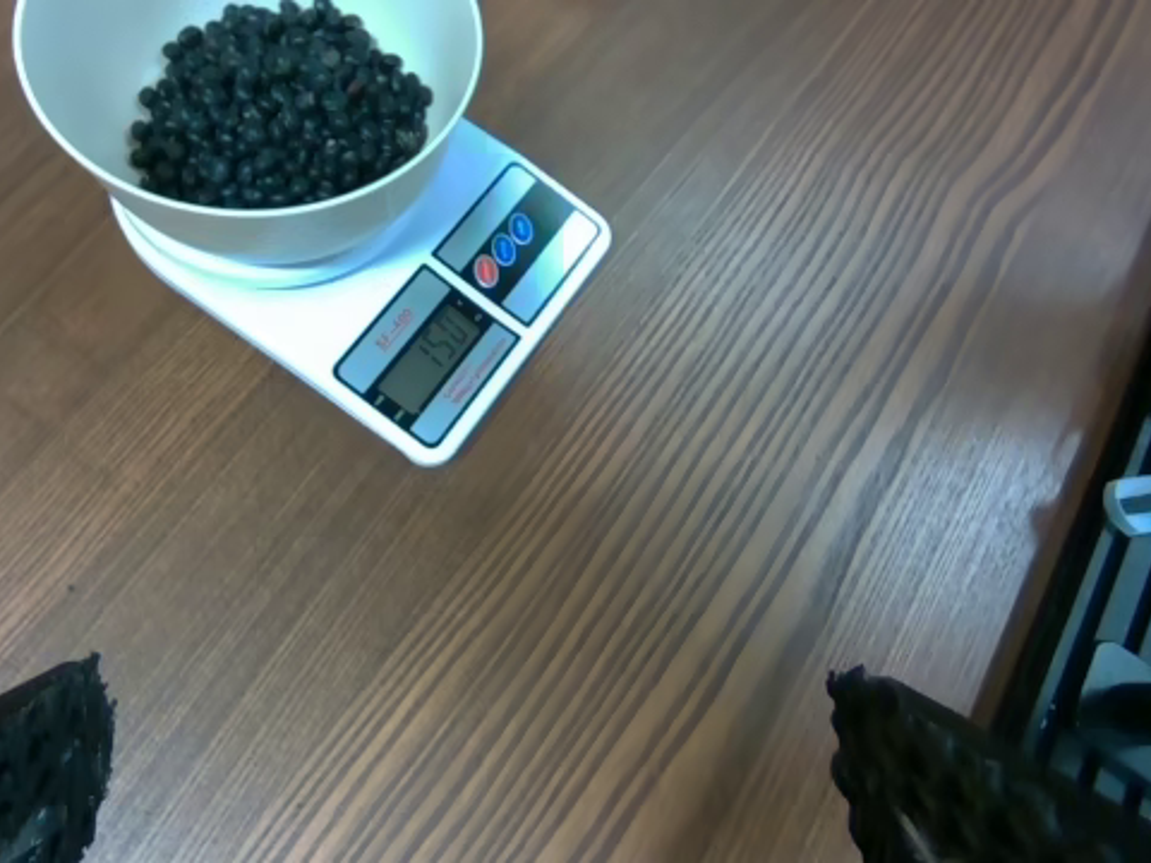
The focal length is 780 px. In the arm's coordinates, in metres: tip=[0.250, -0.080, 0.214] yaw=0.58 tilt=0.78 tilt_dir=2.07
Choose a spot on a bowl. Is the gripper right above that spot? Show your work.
Bowl: pixel (89, 44)
Going straight down, the gripper lands at: (439, 697)
Offset right in the image: about -0.147 m
Offset up in the image: about 0.243 m
Image right, in the arm's axes = (cos(yaw), sin(yaw)) = (cos(0.58), sin(0.58)) = (0.836, 0.548)
Image up, in the arm's axes = (-sin(yaw), cos(yaw)) = (-0.548, 0.836)
Move = offset right * image right + offset up * image up = -0.147 * (0.836, 0.548) + 0.243 * (-0.548, 0.836) = (-0.256, 0.123) m
Target = tip + move = (0.250, -0.080) + (-0.256, 0.123) = (-0.006, 0.043) m
Distance to move = sqrt((-0.256)^2 + 0.123^2) = 0.284 m
Lined up (within 0.02 m)? 0.284 >= 0.02, so no
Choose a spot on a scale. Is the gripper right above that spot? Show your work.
Scale: pixel (404, 324)
Going straight down, the gripper lands at: (439, 697)
Offset right in the image: about -0.020 m
Offset up in the image: about 0.154 m
Image right, in the arm's axes = (cos(yaw), sin(yaw)) = (cos(0.58), sin(0.58)) = (0.836, 0.548)
Image up, in the arm's axes = (-sin(yaw), cos(yaw)) = (-0.548, 0.836)
Move = offset right * image right + offset up * image up = -0.020 * (0.836, 0.548) + 0.154 * (-0.548, 0.836) = (-0.101, 0.118) m
Target = tip + move = (0.250, -0.080) + (-0.101, 0.118) = (0.149, 0.038) m
Distance to move = sqrt((-0.101)^2 + 0.118^2) = 0.155 m
Lined up (within 0.02 m)? 0.155 >= 0.02, so no
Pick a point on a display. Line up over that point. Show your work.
Display: pixel (416, 375)
Going straight down, the gripper lands at: (439, 697)
Offset right in the image: about -0.014 m
Offset up in the image: about 0.131 m
Image right, in the arm's axes = (cos(yaw), sin(yaw)) = (cos(0.58), sin(0.58)) = (0.836, 0.548)
Image up, in the arm's axes = (-sin(yaw), cos(yaw)) = (-0.548, 0.836)
Move = offset right * image right + offset up * image up = -0.014 * (0.836, 0.548) + 0.131 * (-0.548, 0.836) = (-0.083, 0.102) m
Target = tip + move = (0.250, -0.080) + (-0.083, 0.102) = (0.167, 0.022) m
Distance to move = sqrt((-0.083)^2 + 0.102^2) = 0.132 m
Already lined up (within 0.02 m)? 0.132 >= 0.02, so no
